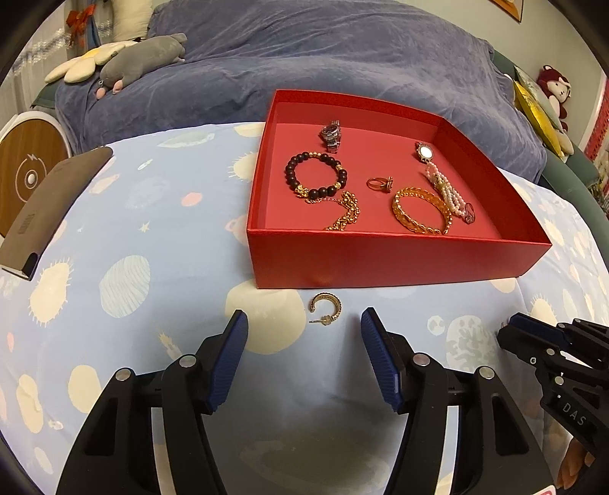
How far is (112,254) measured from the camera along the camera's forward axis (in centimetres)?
13.7

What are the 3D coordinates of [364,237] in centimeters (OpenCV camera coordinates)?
(2.5, -0.8, 10.0)

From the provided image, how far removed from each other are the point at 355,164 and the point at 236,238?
0.468ft

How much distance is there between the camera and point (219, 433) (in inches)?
3.35

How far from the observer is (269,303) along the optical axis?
0.130 metres

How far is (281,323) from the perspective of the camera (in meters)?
0.124

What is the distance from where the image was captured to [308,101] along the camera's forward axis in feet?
0.811

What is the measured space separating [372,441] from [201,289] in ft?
0.420

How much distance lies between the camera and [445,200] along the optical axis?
20.0 centimetres

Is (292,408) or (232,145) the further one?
(232,145)

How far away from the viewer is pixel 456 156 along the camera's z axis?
244mm

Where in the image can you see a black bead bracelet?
(316, 173)

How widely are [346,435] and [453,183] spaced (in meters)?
0.270

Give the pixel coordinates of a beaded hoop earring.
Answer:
(326,308)

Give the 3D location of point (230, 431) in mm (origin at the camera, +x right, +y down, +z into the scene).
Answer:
(-36, 85, 87)

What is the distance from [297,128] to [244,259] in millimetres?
199

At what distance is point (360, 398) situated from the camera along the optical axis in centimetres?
10.2

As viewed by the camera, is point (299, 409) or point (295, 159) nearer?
point (299, 409)

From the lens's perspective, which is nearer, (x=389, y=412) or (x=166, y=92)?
(x=389, y=412)
